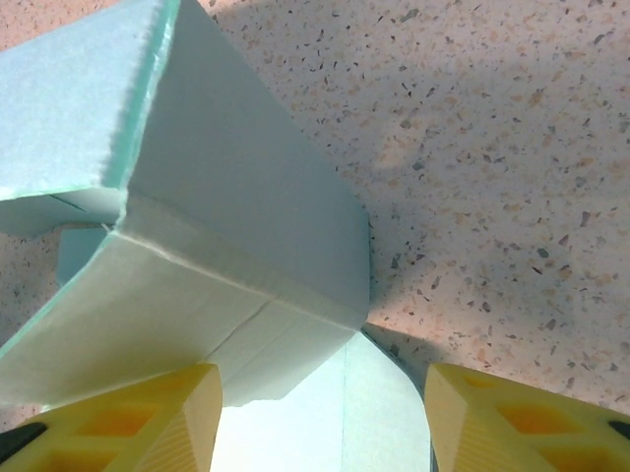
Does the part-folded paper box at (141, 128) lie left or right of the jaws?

My answer: left.

